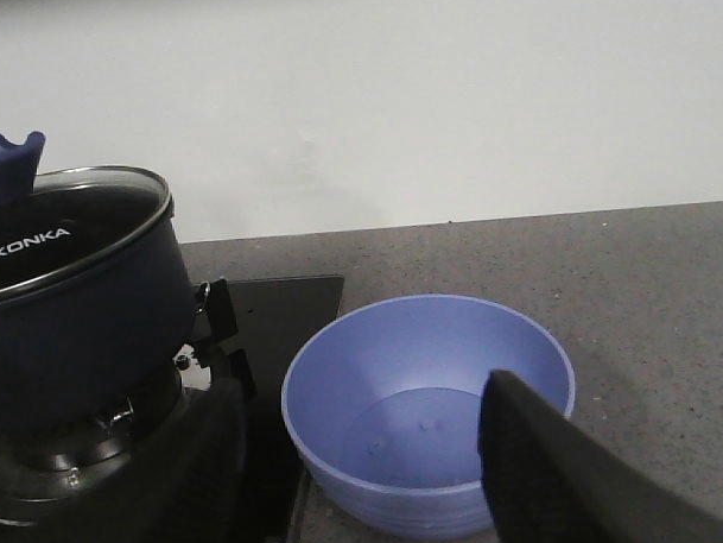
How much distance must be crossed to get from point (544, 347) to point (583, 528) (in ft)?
0.874

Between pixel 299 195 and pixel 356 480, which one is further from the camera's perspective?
pixel 299 195

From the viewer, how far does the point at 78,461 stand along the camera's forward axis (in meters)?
0.359

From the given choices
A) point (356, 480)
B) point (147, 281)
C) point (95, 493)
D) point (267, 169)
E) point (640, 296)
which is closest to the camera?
point (95, 493)

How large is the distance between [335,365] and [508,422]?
0.861ft

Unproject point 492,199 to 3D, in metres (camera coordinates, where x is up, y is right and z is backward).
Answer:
(0.075, 0.135, -0.599)

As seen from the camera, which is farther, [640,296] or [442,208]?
[442,208]

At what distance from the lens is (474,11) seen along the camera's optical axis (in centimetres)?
51.2

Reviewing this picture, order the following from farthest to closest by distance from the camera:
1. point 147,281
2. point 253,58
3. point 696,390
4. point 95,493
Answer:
point 253,58 → point 696,390 → point 147,281 → point 95,493

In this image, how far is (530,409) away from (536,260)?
446 millimetres

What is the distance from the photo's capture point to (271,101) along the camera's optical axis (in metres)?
0.561

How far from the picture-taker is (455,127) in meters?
0.563

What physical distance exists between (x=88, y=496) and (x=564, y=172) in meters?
0.573

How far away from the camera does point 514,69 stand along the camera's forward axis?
20.99 inches

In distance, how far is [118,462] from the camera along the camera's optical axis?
0.358 m

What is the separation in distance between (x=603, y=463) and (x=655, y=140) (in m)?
0.561

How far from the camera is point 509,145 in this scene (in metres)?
0.569

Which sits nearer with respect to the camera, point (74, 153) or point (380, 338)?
point (380, 338)

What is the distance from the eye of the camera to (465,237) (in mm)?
574

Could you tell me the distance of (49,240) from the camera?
304 millimetres

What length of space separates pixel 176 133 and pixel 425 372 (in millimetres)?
368

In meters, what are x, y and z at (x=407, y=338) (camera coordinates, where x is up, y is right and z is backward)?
(-0.043, 0.030, -0.376)

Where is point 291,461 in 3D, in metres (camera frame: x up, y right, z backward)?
(-0.114, -0.042, -0.355)
